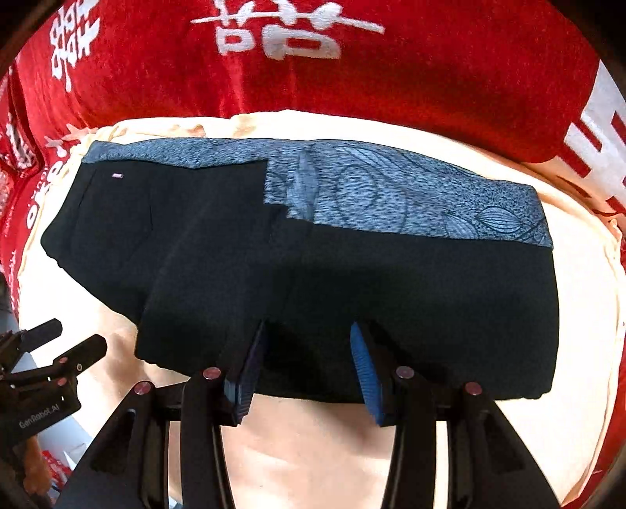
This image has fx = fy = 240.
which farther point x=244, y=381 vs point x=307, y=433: Point x=307, y=433
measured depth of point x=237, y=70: 0.173 m
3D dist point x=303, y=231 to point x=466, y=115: 0.180 m
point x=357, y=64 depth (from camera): 0.141 m
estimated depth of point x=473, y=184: 0.151 m
